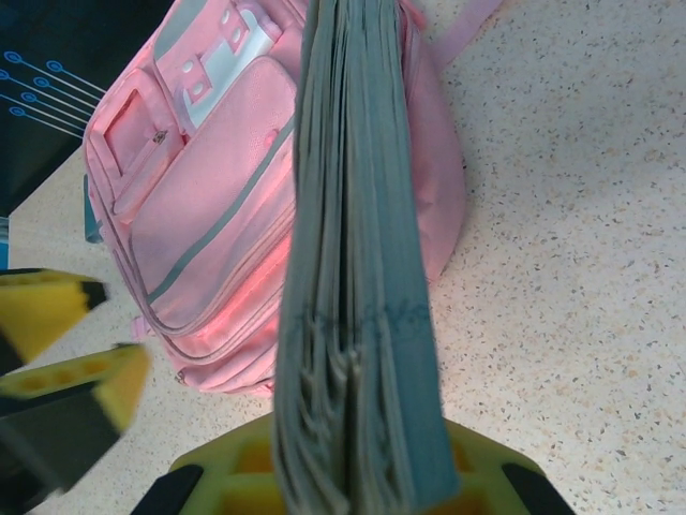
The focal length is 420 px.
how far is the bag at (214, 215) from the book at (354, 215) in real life approx 286 mm
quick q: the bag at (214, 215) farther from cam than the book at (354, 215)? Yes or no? Yes.
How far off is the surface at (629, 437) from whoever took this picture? Estimated at 233 mm.
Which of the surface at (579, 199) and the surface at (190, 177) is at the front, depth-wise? The surface at (579, 199) is in front.
